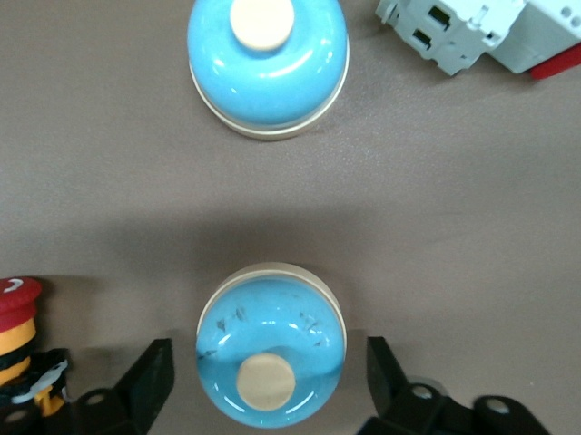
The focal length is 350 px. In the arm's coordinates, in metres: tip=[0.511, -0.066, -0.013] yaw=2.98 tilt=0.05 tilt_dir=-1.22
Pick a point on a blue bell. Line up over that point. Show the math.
Blue bell: at (270, 357)
Going straight down, the gripper lands at: (269, 346)
Gap right in the picture ≈ 0.004 m
Gap up in the picture ≈ 0.017 m, ignoring height (the point only appears below the landing spot because of the viewpoint)
Picture right, in the arm's axes = (cos(yaw), sin(yaw)) = (cos(2.98), sin(2.98)) = (-0.987, 0.161)
Picture up, in the arm's axes = (-sin(yaw), cos(yaw)) = (-0.161, -0.987)
Move = gap right * picture right + gap up * picture up = 0.004 * (-0.987, 0.161) + 0.017 * (-0.161, -0.987) = (-0.007, -0.016) m
Target = tip + move = (0.511, -0.066) + (-0.007, -0.016) = (0.504, -0.082) m
Length of the move = sqrt((-0.007)^2 + (-0.016)^2) = 0.017 m
Lined up already (within 0.02 m)? 0.017 < 0.02, so yes
